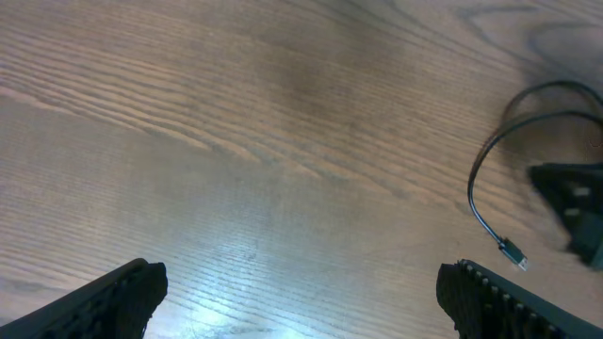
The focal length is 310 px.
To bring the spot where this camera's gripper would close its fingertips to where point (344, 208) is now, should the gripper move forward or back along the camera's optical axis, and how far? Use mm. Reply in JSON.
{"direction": "forward", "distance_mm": 268}

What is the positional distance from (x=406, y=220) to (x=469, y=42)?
0.24 meters

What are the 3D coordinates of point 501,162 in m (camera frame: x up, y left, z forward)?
(0.010, -0.248, 0.381)

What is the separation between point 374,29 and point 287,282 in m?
0.33

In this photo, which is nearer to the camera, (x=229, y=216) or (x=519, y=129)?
(x=229, y=216)

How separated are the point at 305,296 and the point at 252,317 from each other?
6.6cm

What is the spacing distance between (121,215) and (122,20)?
22.9 cm

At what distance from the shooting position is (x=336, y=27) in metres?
0.38

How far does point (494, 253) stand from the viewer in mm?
373

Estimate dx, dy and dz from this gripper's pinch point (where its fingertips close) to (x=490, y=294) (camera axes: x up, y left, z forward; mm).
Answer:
(5, -45, -24)

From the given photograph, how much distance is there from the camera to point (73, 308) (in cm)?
6.3

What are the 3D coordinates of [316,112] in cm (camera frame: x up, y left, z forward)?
(6.9, -1.5, 36.8)

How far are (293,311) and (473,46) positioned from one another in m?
0.40

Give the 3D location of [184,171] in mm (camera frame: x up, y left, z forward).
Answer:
(-2, 138, 353)

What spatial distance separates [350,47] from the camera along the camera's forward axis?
376 mm

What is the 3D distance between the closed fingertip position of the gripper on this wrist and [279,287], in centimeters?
27.8

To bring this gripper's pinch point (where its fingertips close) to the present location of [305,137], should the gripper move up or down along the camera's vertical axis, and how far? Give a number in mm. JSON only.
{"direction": "up", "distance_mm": 73}

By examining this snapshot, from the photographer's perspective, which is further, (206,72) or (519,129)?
(519,129)

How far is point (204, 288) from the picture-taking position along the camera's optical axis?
0.35 meters

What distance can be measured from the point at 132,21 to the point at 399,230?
0.40 metres

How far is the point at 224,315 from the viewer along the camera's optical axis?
1.137 feet

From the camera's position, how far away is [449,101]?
1.252ft

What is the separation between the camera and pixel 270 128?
363 mm

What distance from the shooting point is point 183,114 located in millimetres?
356

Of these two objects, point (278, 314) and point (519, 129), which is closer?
point (278, 314)
